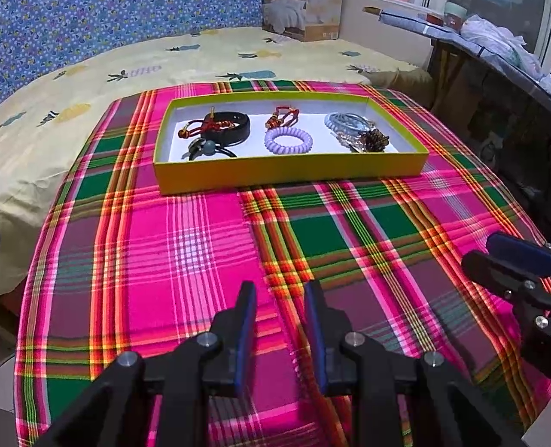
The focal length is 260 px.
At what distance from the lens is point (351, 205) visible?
22.8cm

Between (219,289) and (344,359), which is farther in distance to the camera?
(219,289)

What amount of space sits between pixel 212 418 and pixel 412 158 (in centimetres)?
28.3

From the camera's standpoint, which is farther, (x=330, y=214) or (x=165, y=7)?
(x=165, y=7)

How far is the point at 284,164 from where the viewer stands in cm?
21.9

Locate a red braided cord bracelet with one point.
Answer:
(208, 126)

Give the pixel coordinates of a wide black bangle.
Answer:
[237,131]

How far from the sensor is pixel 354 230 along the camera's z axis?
20.9 centimetres

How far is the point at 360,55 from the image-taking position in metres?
1.092

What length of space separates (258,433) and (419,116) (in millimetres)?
501

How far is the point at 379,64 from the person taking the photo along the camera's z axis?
3.178 feet

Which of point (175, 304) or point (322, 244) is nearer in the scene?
point (175, 304)

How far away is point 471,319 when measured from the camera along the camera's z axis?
154 mm

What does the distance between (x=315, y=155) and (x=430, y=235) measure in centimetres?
12.7

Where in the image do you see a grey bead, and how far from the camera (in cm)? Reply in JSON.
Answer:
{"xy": [208, 149], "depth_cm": 25.3}

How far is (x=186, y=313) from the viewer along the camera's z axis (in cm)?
15.1

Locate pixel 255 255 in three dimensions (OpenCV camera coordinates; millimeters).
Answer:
(-14, 22, 184)

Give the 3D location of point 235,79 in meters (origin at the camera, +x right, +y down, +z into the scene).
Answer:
(-0.108, -0.391, 0.634)

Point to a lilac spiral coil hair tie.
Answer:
(288,140)

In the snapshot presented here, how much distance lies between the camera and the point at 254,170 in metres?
0.217

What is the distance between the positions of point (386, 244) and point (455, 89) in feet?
3.894
